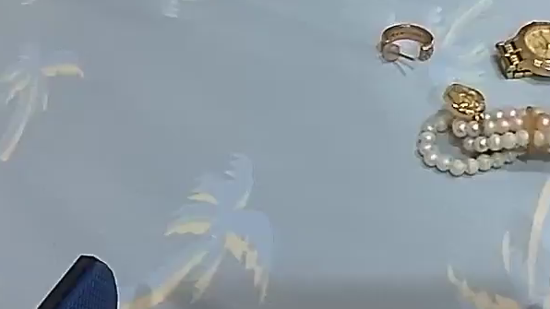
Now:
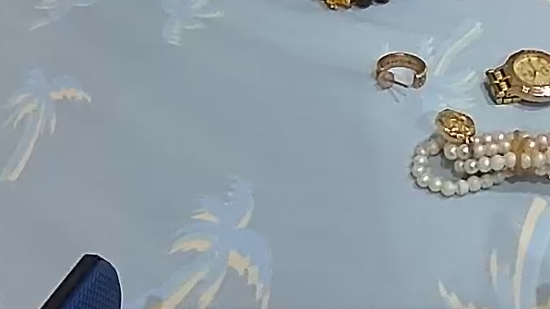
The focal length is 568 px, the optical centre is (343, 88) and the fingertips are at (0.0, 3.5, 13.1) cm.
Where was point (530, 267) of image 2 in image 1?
[544, 251]
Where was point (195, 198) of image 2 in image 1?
[193, 176]
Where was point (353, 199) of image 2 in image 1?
[358, 178]
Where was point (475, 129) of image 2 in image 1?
[485, 105]
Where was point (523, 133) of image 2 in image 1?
[536, 109]
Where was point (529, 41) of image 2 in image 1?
[540, 12]
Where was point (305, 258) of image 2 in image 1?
[308, 238]
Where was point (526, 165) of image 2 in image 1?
[539, 143]
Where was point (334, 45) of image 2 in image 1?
[338, 16]
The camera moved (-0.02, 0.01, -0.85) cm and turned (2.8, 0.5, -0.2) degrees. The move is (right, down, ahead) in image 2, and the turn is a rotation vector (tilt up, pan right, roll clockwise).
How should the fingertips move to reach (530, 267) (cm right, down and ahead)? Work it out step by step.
Same point in image 1: (544, 251)
Lens distortion: too large to triangulate
Depth by eye ≈ 14.1 cm
Right of the camera ≈ 5.0 cm
Down from the camera ≈ 4.8 cm
Offset = (right, down, depth) - fingertips = (5.0, 4.8, 14.1) - (0.0, 3.5, 13.1) = (5.0, 1.3, 1.0) cm
Is that point where the fingertips would close? no
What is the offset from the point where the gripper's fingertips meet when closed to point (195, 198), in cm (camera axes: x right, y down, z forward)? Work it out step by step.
Same point in image 1: (193, 176)
Lens distortion: too large to triangulate
Depth by eye ≈ 16.6 cm
Right of the camera ≈ -4.5 cm
Down from the camera ≈ 3.3 cm
Offset = (right, down, depth) - fingertips = (-4.5, 3.3, 16.6) - (0.0, 3.5, 13.1) = (-4.5, -0.2, 3.5) cm
Is that point where the fingertips would close? no
